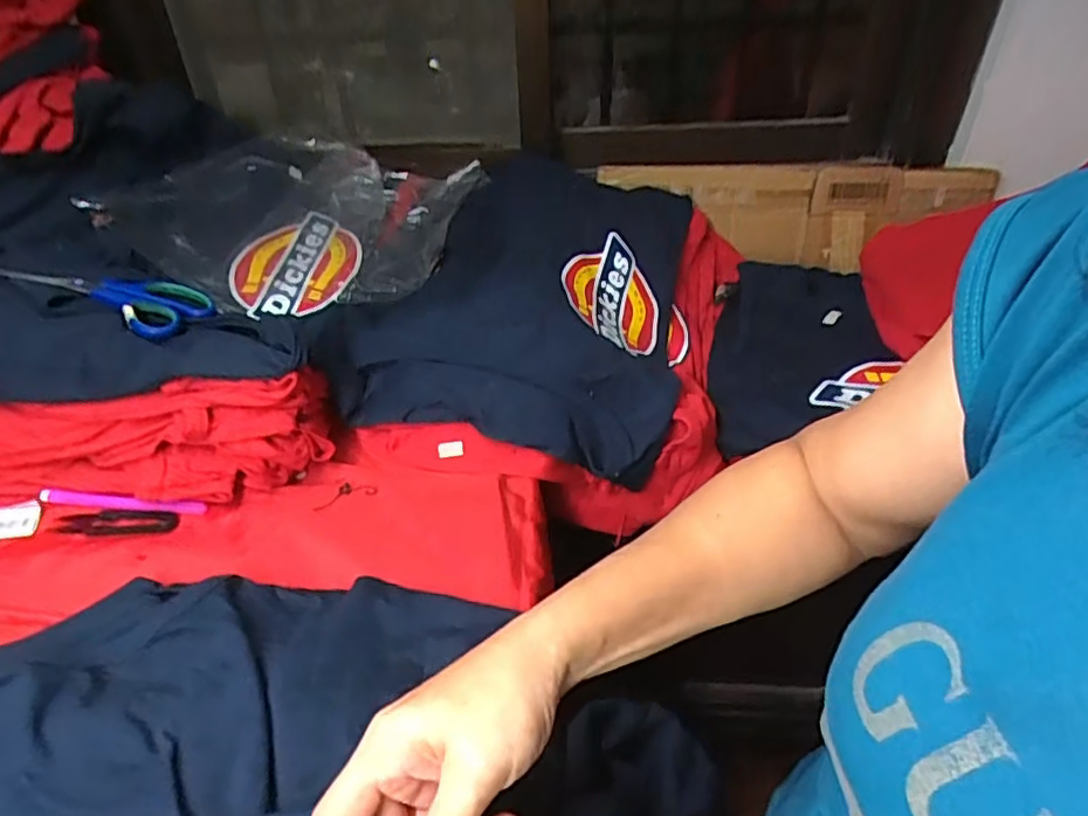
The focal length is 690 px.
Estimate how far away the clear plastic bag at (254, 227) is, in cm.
78.9
